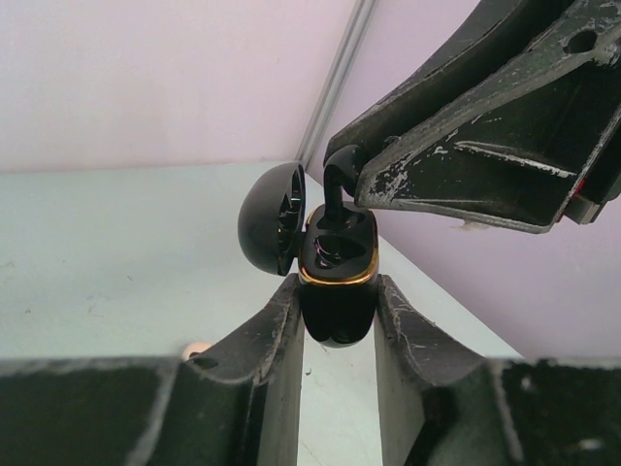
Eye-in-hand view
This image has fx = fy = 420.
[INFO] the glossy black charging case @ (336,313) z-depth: 4.6 in
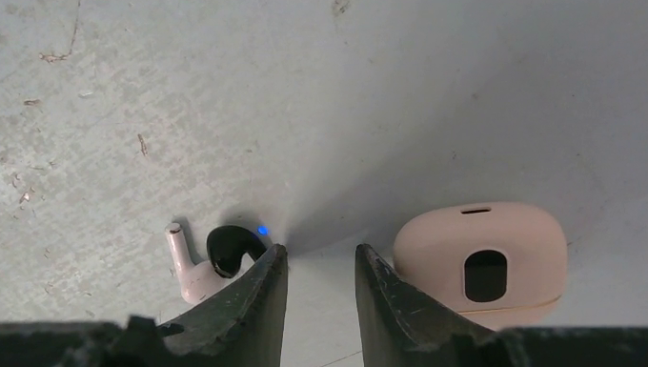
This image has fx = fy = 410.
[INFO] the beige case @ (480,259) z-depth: 4.7 in
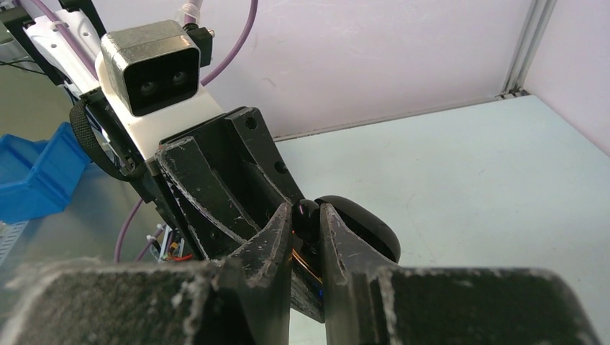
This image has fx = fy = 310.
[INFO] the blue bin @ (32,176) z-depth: 24.2 in
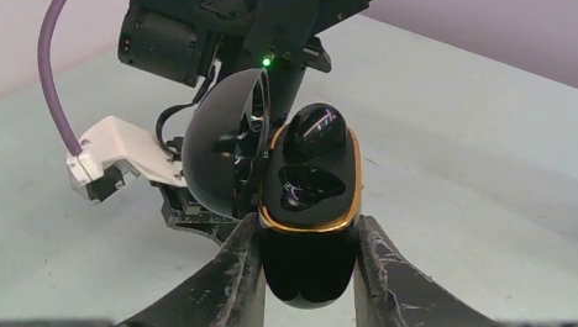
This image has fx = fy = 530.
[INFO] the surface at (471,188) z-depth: 22.0 in
